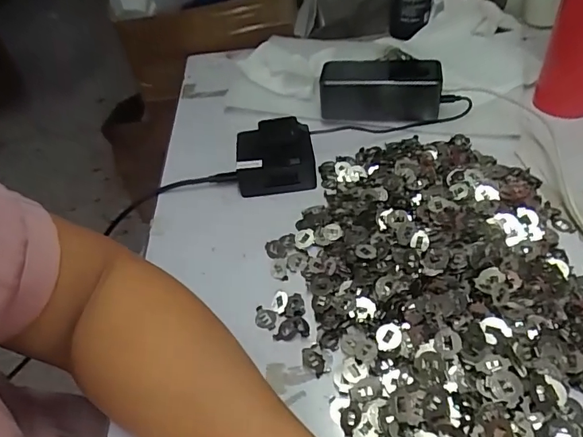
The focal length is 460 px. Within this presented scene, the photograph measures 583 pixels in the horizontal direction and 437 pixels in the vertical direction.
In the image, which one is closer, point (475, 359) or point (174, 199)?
point (475, 359)

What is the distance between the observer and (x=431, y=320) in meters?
0.319

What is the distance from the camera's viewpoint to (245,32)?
0.724m

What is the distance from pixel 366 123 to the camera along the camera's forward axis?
0.518 metres

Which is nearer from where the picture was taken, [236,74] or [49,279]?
[49,279]

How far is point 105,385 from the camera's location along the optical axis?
0.896ft

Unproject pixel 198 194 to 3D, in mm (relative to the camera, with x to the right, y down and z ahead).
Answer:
(-95, -25, 471)

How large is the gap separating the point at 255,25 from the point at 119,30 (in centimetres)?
21.4

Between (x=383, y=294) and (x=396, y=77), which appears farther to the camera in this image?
(x=396, y=77)

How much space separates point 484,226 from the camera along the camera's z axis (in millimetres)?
367

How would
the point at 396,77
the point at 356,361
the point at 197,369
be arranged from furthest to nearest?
the point at 396,77 > the point at 356,361 > the point at 197,369

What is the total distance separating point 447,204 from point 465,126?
15.8cm

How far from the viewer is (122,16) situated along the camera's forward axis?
0.705 meters

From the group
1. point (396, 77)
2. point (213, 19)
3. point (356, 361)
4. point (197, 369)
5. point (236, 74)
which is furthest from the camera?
point (213, 19)

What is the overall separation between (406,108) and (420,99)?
0.66 inches

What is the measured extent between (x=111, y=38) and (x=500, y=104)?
2.126ft

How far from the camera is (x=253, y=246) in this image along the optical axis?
0.409 meters

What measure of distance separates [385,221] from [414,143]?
14.3 centimetres

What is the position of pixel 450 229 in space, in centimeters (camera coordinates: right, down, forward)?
(12.5, 0.8, 36.2)

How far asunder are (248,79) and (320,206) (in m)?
0.238

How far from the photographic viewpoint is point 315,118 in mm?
545

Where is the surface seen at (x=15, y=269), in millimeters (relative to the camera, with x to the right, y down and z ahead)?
(-150, 28, 250)

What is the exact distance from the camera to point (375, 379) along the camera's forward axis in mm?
312
